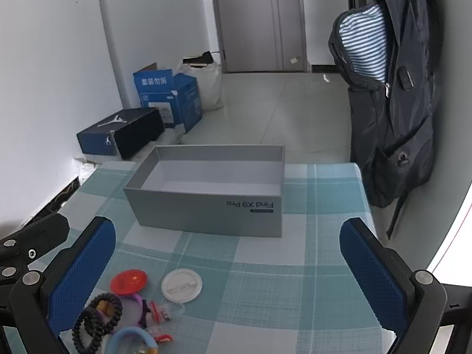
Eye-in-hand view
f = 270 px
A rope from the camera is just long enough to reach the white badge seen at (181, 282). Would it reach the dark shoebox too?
No
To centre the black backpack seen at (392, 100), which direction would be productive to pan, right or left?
Right
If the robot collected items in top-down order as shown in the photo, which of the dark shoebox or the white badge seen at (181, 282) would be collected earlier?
The dark shoebox
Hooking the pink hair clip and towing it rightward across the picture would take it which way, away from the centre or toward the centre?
Toward the centre
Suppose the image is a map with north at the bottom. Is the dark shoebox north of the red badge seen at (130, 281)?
No
